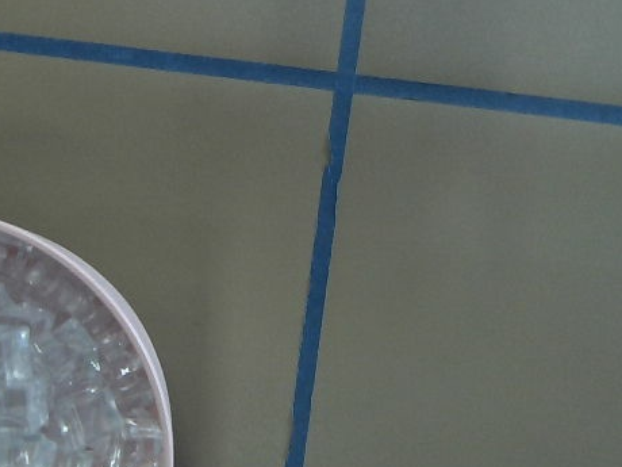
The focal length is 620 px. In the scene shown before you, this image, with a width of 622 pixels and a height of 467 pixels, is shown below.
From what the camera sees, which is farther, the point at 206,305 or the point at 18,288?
the point at 206,305

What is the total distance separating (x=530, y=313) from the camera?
0.347 meters

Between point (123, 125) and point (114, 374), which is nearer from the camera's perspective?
point (114, 374)

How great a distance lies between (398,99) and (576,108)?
0.309 ft

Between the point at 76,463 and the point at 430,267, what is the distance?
20.4 cm

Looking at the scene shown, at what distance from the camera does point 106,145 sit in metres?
0.333

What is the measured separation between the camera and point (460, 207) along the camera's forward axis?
0.342m

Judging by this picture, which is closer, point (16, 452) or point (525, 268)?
point (16, 452)

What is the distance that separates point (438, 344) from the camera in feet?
1.136

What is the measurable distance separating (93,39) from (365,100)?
151 millimetres

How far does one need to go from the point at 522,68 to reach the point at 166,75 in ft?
0.624

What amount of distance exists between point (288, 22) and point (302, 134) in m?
0.061

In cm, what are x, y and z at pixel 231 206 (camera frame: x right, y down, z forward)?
(-4.3, -1.5, 33.8)

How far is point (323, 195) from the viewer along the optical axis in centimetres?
33.9

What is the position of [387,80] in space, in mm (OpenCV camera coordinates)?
(41, -82, 336)

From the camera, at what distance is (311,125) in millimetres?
337

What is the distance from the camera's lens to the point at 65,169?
0.334 m

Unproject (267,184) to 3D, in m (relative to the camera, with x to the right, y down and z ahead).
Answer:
(-0.024, -0.026, 0.338)

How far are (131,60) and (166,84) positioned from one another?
0.023m

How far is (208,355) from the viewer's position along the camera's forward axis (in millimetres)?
342

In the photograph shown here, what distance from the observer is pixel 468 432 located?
350 millimetres
